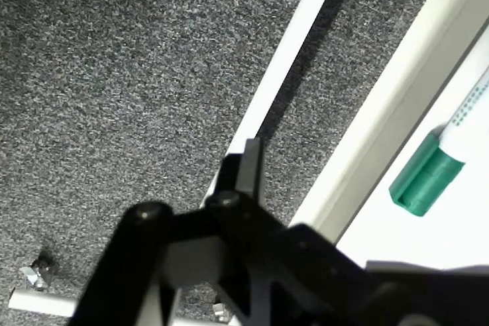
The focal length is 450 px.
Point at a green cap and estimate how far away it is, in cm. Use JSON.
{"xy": [431, 169], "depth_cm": 21.0}
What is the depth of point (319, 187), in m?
1.045
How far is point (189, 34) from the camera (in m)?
0.838
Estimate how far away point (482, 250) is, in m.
0.252
